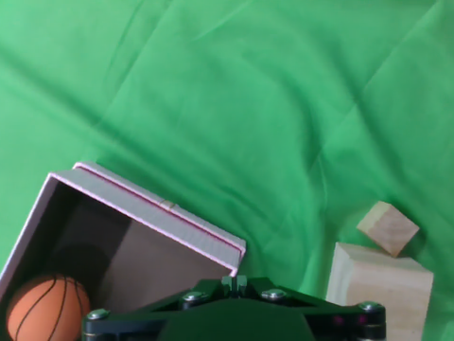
**Question:** will need to grip the small brown block at pixel (387,226), how wide is it
In metres, please. Roughly is fine. Number only.
**Answer:** 0.04

**Question:** Checking: how far is the small brown block at pixel (387,226) from the ball at pixel (48,307) (metres)? Roughly is fine. Number only.
**Answer:** 0.27

